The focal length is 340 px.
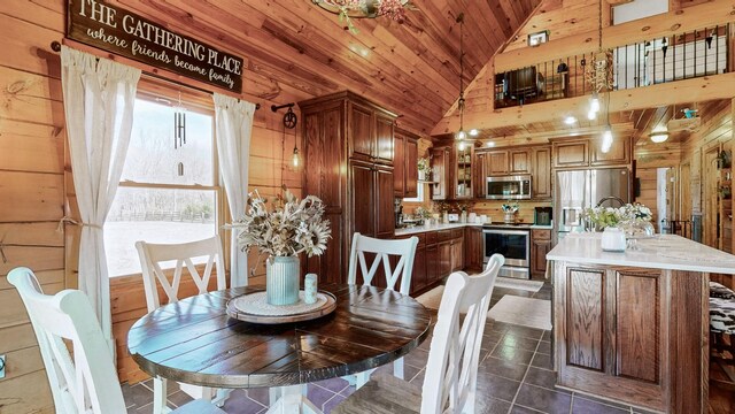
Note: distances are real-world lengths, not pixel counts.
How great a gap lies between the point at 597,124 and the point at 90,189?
6435 millimetres

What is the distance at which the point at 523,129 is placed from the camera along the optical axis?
19.2 ft

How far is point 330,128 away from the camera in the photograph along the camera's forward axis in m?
3.40

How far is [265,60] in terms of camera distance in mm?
3211

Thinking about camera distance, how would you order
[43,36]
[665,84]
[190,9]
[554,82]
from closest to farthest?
[43,36] < [190,9] < [665,84] < [554,82]

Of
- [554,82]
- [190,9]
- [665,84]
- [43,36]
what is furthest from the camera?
[554,82]

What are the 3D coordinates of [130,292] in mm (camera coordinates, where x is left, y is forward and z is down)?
(1652, 2352, 596)

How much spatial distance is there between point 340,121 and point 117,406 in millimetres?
2920

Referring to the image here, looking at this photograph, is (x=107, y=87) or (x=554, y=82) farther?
(x=554, y=82)

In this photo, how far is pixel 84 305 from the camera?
698 mm

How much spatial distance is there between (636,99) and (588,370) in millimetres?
4069

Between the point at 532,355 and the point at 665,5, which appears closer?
the point at 532,355

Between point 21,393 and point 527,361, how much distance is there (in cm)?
336

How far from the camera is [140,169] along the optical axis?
248 cm

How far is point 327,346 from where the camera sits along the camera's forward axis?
1146mm

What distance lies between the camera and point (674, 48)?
4.68 metres

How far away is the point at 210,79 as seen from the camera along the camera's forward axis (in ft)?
8.98

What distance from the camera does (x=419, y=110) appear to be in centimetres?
561

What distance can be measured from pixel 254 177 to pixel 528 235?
4.60 meters

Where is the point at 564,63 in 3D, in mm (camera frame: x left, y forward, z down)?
(-3374, 5781, -2449)

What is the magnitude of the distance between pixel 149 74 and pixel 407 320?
239 centimetres

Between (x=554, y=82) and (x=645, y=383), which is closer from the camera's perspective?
(x=645, y=383)

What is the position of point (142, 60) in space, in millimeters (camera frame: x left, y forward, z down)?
(1546, 2324, -1008)
